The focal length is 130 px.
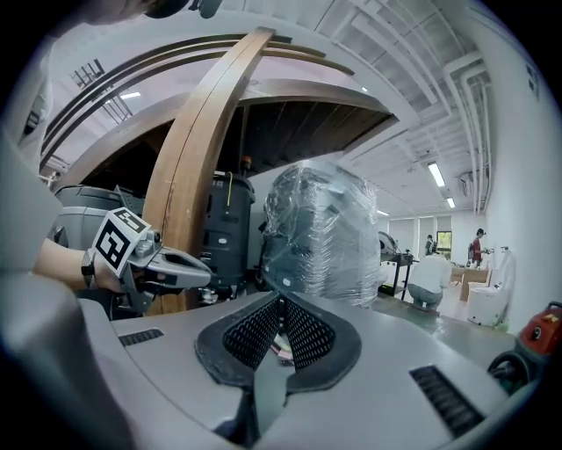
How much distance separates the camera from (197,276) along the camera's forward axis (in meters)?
0.179

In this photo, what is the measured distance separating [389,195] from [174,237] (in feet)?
17.852

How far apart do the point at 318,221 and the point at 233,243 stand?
2.035 ft

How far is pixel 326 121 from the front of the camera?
1115 millimetres

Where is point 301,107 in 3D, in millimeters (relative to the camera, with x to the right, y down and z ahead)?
(140, -892, 792)

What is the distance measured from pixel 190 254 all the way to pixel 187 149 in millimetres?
303

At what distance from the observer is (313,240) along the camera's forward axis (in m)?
0.583

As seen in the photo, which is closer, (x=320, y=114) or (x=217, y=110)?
(x=217, y=110)

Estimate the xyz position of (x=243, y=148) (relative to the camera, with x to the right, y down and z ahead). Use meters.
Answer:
(-0.362, -0.714, 1.092)

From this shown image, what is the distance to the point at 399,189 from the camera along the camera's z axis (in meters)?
3.315

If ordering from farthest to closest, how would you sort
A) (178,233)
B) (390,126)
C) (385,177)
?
(385,177) > (390,126) > (178,233)

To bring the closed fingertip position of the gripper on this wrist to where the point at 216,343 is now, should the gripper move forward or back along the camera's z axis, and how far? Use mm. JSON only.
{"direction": "back", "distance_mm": 64}

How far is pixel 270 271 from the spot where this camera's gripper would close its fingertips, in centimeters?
73.3

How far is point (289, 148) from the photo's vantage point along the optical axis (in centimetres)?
147.2

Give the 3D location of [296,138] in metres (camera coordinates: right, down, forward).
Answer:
(0.147, -0.962, 1.286)

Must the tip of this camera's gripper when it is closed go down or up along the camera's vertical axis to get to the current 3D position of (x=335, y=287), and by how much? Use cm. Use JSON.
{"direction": "down", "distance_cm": 23.7}

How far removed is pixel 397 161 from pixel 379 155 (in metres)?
0.508

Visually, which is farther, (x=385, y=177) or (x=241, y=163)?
(x=385, y=177)

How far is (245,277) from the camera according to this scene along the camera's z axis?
101.0 cm

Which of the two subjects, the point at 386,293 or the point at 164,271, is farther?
the point at 386,293

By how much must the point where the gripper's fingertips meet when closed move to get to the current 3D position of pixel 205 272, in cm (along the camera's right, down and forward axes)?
(-12.5, 2.5, 9.3)

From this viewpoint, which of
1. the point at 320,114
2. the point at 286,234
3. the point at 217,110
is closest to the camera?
the point at 217,110

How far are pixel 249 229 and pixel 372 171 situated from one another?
333.4cm

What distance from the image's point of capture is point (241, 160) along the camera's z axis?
1.039m

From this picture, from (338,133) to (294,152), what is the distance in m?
0.677

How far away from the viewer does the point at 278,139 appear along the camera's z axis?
1.171 m

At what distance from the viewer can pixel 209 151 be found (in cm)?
34.3
